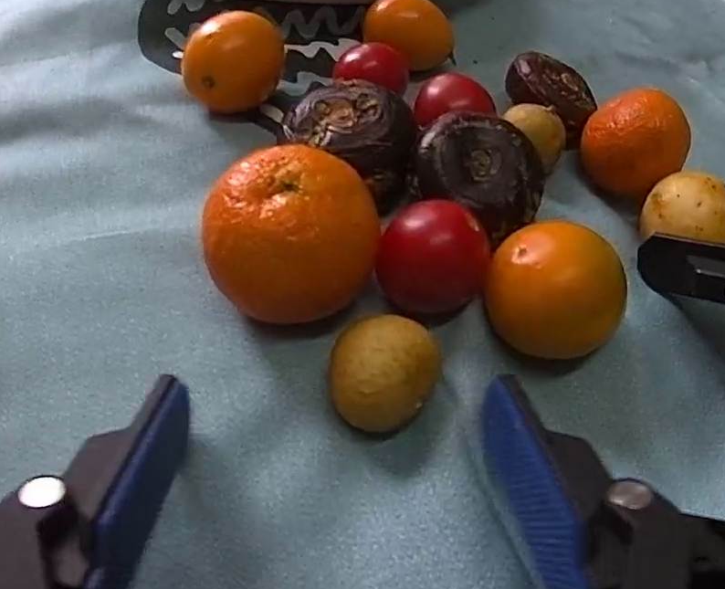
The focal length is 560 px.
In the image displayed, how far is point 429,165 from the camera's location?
161mm

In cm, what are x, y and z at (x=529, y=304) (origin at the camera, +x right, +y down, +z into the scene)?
(4.1, 0.3, 13.3)

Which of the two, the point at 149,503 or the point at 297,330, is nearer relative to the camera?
the point at 149,503

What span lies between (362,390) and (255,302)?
33 millimetres

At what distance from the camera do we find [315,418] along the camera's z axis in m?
0.132

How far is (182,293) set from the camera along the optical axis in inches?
5.81

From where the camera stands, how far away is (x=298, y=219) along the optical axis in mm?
124

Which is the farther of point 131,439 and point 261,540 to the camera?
point 261,540

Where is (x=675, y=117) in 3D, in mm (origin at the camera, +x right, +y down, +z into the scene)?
(115, -61, 175)

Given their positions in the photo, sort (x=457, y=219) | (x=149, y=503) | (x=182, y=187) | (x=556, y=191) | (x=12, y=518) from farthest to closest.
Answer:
(x=556, y=191)
(x=182, y=187)
(x=457, y=219)
(x=149, y=503)
(x=12, y=518)

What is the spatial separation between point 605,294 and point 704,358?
0.058 metres

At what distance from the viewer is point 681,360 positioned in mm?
155

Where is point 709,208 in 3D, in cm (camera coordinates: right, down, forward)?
(11.3, -2.5, 15.5)

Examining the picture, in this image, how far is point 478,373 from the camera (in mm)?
141

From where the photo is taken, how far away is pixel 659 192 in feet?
0.546

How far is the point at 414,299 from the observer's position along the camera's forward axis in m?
0.144

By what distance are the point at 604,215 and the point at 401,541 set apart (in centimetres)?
13.4

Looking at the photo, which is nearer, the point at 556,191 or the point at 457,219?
the point at 457,219

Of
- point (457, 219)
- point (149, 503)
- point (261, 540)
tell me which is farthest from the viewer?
point (457, 219)

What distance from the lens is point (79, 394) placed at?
12.5 centimetres

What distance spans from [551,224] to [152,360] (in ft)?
0.360

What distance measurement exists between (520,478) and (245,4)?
0.761 feet

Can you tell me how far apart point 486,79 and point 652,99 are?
80 millimetres
